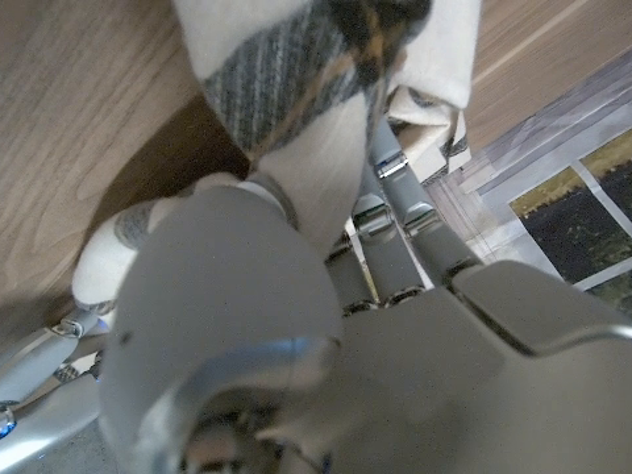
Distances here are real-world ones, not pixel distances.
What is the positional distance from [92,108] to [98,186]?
5.4 cm

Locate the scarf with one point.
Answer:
[303, 66]

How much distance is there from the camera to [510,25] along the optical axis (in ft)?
0.778

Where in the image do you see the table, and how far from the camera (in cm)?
(28,157), 16.2 cm

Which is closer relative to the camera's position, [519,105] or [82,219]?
[82,219]

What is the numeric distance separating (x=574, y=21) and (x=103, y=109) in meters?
0.383

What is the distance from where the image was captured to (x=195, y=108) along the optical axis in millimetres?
179

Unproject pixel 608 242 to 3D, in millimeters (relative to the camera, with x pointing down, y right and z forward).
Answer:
(7, 347, 338)

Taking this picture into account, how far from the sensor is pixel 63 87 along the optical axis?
14.3 centimetres

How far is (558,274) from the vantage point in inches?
13.98

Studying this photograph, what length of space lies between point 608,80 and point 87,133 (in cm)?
55.5

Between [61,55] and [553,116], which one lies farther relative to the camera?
[553,116]

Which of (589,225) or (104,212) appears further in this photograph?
(589,225)

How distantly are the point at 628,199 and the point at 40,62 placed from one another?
0.531 metres

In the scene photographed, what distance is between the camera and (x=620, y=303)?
321mm

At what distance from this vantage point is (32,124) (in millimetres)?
151

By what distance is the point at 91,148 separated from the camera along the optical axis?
172 millimetres

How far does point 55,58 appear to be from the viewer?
13.3 centimetres

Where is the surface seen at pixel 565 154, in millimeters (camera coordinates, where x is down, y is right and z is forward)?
(-99, 327, 377)
